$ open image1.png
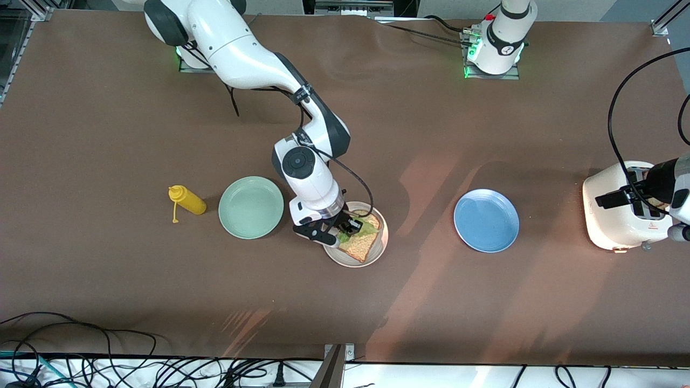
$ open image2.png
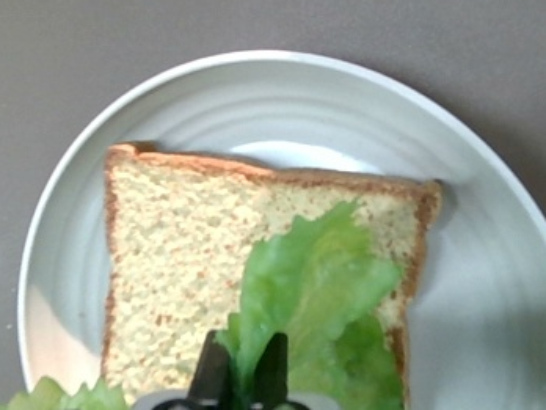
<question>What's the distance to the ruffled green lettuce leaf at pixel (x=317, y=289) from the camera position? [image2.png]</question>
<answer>around 175 mm</answer>
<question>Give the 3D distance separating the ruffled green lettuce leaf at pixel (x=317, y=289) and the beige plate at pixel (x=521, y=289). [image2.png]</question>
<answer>around 70 mm</answer>
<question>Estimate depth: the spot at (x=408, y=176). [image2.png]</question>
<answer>around 204 mm</answer>
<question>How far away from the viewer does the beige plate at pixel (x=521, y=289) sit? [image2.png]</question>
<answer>around 195 mm</answer>
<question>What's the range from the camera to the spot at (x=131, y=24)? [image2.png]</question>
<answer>around 240 mm</answer>
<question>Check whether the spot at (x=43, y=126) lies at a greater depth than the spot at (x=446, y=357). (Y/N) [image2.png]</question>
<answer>Y</answer>
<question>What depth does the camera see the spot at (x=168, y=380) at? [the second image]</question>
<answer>around 224 mm</answer>
